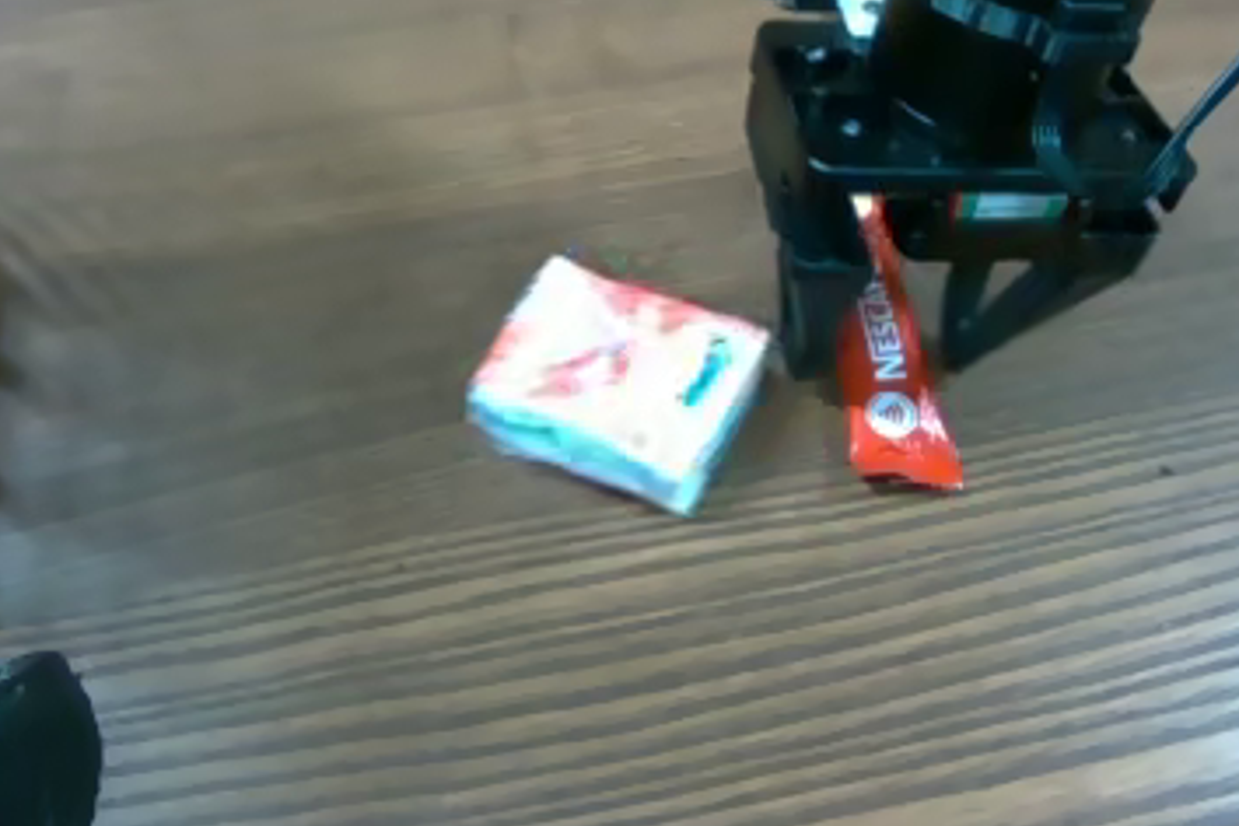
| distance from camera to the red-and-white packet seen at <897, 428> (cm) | 33.0 |
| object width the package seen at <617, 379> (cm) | 7.2 |
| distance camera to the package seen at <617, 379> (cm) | 31.4 |
